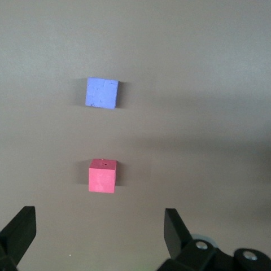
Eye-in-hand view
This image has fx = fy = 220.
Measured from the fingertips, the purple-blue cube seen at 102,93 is 33 cm away.
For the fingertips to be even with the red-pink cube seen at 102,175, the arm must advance 33 cm.
